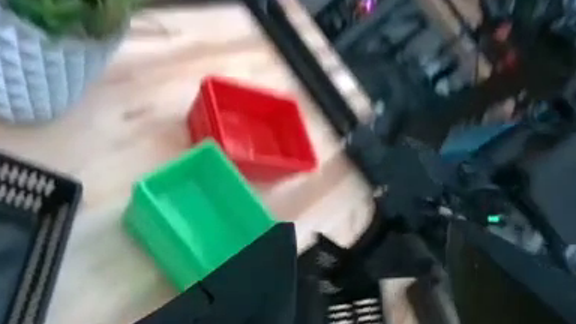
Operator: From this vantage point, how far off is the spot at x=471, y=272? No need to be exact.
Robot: About 9 cm.
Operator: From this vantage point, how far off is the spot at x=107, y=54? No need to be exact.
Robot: About 45 cm.
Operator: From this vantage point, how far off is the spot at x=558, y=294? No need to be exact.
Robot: About 7 cm.
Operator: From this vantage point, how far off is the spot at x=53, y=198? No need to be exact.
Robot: About 43 cm.
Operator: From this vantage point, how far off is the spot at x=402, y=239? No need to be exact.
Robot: About 38 cm.
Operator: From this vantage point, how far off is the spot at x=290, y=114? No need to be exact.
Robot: About 68 cm.
